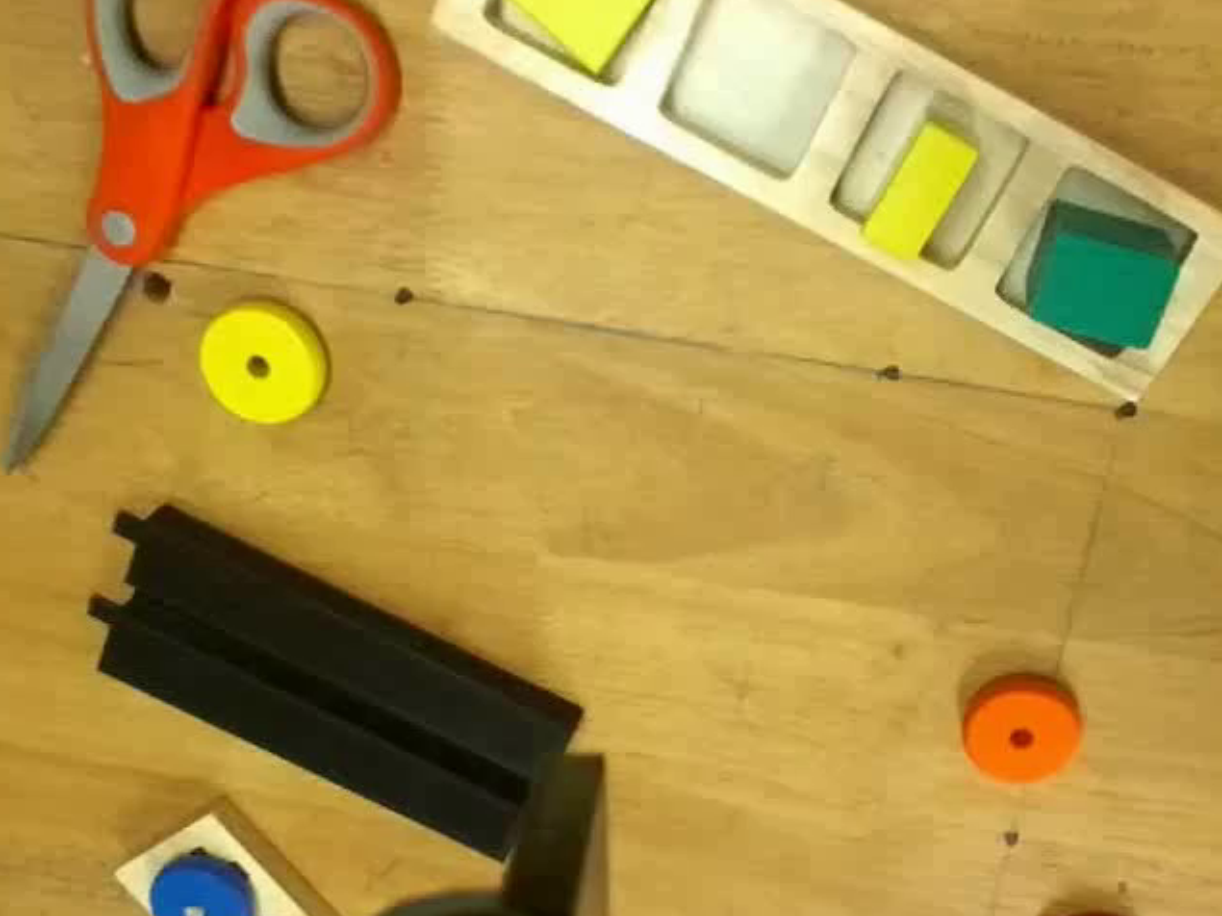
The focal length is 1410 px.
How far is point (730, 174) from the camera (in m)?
0.38
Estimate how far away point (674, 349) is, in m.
0.41
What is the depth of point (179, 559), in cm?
45.4
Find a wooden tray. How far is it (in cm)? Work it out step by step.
Position in the image: (836, 129)
Edges: (782, 216), (887, 26)
Size in the image = √((887 − 782)² + (216 − 26)²) = 217 px
True size ≈ 5.3 cm
Distance = focal length × true size / size in the image = 1410 × 5.3 / 217 = 34.4 cm
